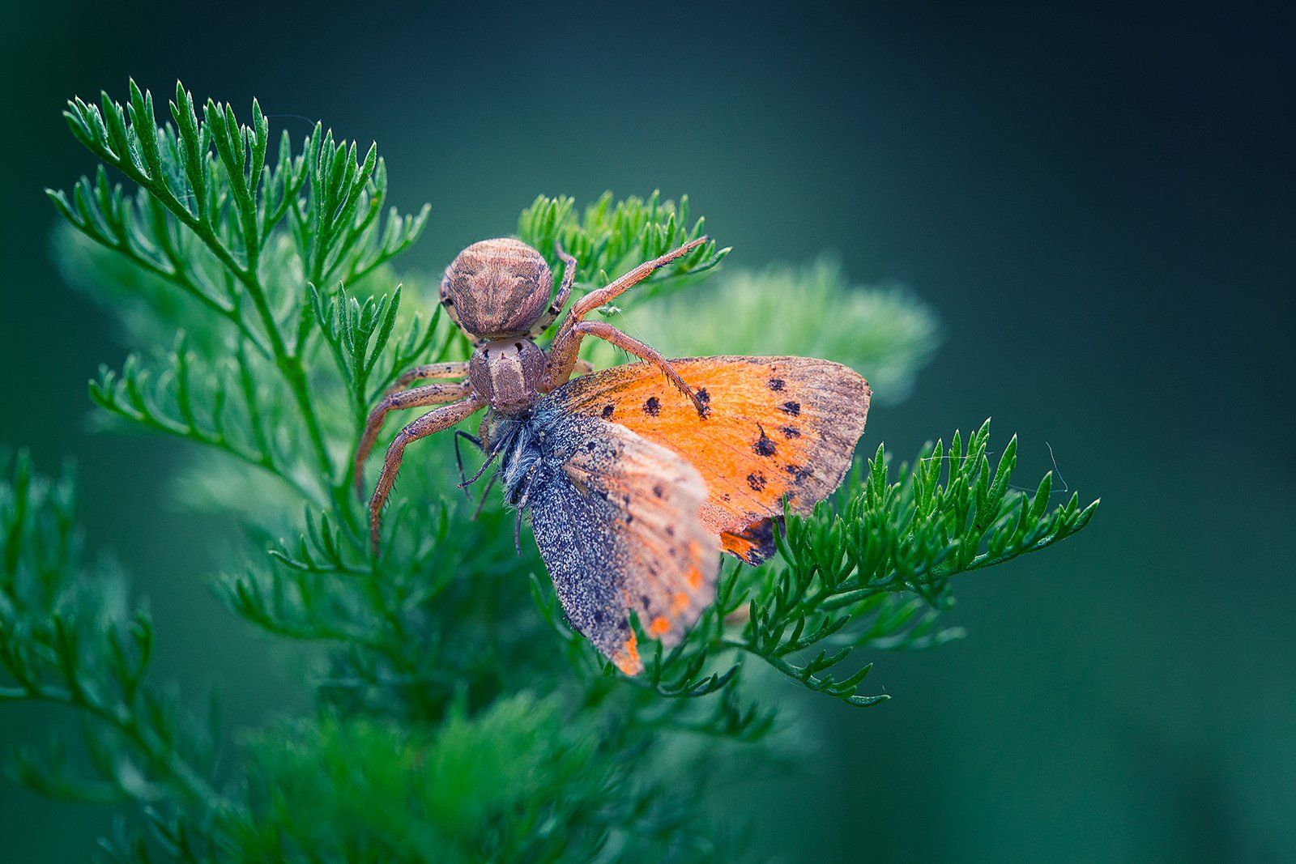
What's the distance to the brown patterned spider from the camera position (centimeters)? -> about 6.0cm
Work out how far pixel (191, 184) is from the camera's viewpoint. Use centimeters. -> about 5.6cm
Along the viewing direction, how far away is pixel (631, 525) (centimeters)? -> about 5.6cm
